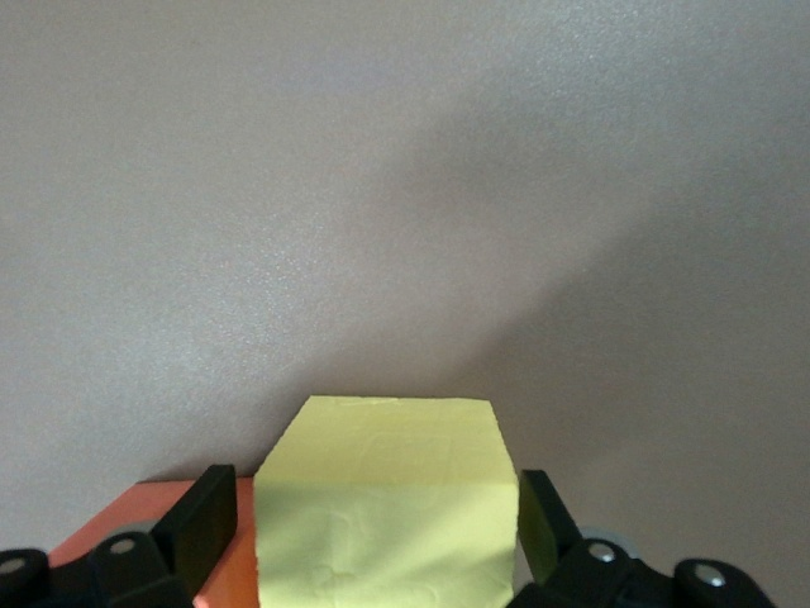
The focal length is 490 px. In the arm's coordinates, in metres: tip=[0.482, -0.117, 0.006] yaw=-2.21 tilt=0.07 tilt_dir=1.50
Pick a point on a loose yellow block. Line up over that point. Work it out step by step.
Loose yellow block: at (385, 508)
Spot straight below the gripper: (378, 495)
Offset right in the image ≈ 0.008 m
Offset up in the image ≈ 0.021 m (measured parallel to the ground, though from here the point appears below the landing spot)
Image right, in the arm's axes = (cos(yaw), sin(yaw)) = (cos(-2.21), sin(-2.21)) = (-0.597, -0.803)
Image up, in the arm's axes = (-sin(yaw), cos(yaw)) = (0.803, -0.597)
Move = offset right × image right + offset up × image up = 0.008 × (-0.597, -0.803) + 0.021 × (0.803, -0.597) = (0.012, -0.019) m
Goal = tip + move = (0.482, -0.117) + (0.012, -0.019) = (0.494, -0.136) m
Length of the move = √(0.012² + (-0.019)²) = 0.022 m
Lined up before moving (within 0.02 m)? 0.022 ≥ 0.02, so no
